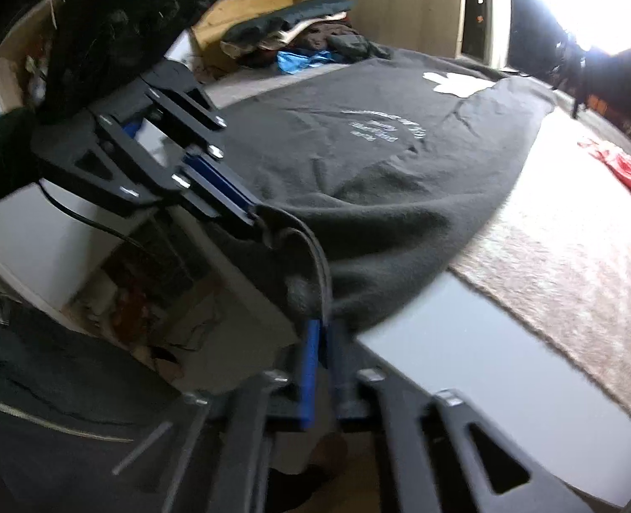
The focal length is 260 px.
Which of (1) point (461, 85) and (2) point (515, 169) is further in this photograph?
(1) point (461, 85)

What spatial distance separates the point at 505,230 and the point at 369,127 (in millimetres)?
165

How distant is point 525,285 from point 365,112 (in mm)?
240

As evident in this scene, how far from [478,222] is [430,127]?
0.447 ft

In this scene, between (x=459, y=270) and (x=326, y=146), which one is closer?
(x=459, y=270)

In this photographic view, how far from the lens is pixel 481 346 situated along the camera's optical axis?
0.119 m

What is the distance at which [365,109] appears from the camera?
0.266 m

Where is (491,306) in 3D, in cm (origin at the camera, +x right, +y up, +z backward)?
(10.6, -3.0, -12.9)

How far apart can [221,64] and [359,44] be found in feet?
1.324

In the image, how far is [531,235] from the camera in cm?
14.6

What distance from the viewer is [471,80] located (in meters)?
0.335

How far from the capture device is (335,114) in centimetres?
26.4

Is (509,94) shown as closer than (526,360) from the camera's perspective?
No

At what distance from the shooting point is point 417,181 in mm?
180

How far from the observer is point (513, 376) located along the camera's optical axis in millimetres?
104

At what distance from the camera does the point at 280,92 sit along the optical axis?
33.0 cm

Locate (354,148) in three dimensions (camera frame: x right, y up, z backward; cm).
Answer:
(3.5, 9.6, -21.7)

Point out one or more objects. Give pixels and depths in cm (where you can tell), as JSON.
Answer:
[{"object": "checked beige mat", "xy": [574, 251]}, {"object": "black T-shirt", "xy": [385, 166], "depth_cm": 19.4}, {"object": "red garment", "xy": [624, 171]}]
